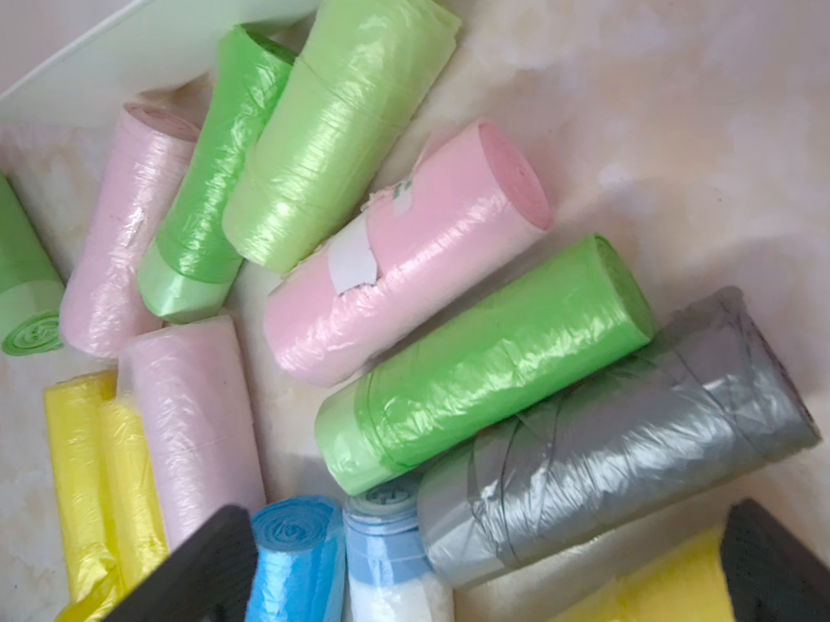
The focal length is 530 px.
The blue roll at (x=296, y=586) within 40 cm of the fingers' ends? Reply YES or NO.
YES.
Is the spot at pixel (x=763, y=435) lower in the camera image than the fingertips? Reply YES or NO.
NO.
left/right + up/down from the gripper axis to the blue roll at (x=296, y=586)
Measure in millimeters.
86 mm to the left; 160 mm down.
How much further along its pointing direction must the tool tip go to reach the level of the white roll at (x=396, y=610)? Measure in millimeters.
66 mm.
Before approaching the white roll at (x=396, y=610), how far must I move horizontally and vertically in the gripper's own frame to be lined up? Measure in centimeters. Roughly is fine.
3 cm to the left; 14 cm down.
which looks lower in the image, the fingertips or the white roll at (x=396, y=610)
The white roll at (x=396, y=610).
